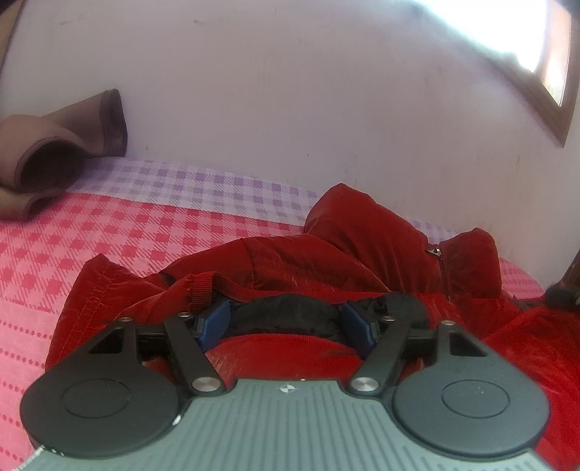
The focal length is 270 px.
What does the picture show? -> A dark gripper with blue parts is in front of a shiny red padded garment lying on a checked cloth, with a pale wall behind.
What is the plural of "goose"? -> The plural of "goose" is "geese".
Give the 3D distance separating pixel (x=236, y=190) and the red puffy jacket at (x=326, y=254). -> Approx. 19.1 cm
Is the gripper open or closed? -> Open
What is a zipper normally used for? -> Fastening clothing or bags
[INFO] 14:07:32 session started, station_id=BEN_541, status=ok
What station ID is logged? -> The station ID is BEN_541.
